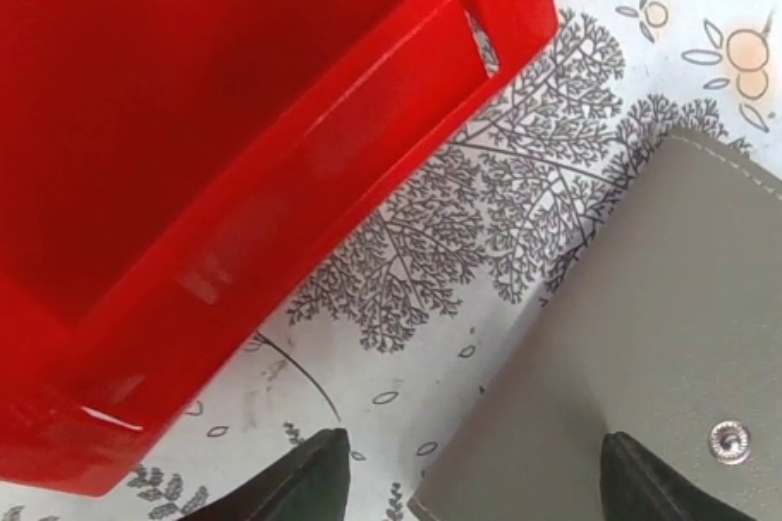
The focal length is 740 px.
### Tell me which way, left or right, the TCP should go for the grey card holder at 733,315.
right

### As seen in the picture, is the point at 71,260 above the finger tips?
Yes

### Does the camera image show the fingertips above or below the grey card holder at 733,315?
Below

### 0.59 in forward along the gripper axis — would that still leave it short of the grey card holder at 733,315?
Yes

